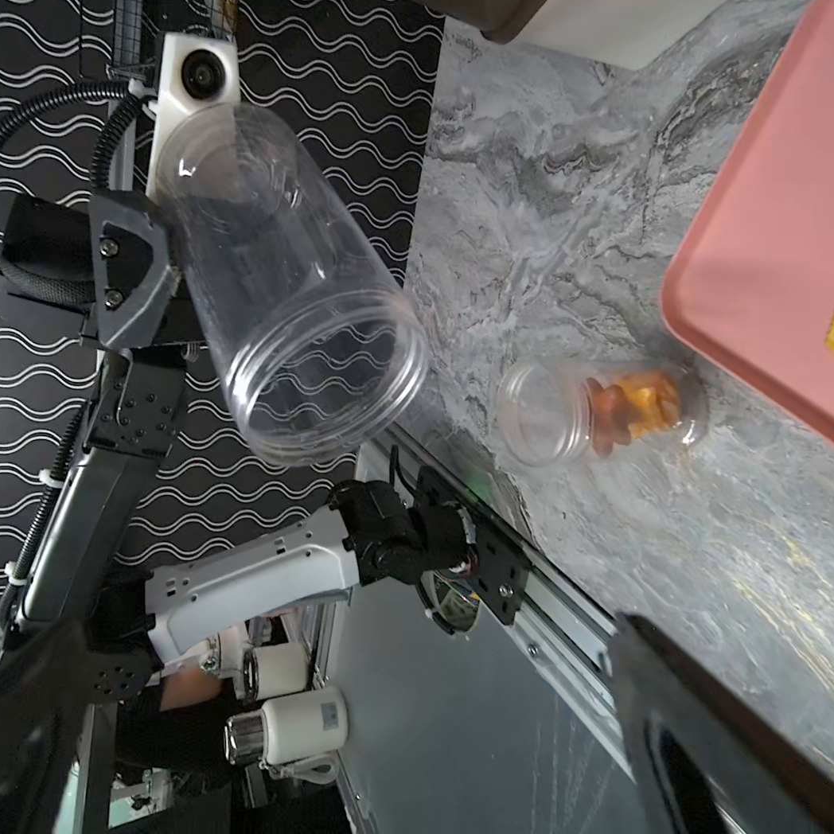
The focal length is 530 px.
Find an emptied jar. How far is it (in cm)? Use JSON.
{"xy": [570, 407], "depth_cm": 32.0}
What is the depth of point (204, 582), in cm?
48.0
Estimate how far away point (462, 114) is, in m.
0.659
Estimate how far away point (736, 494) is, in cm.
34.3
